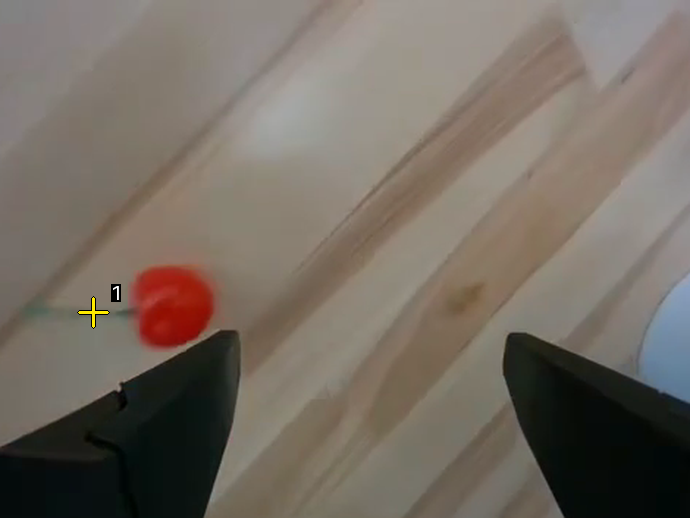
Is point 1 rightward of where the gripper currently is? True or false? false
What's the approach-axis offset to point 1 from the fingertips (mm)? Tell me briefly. 37 millimetres ahead.
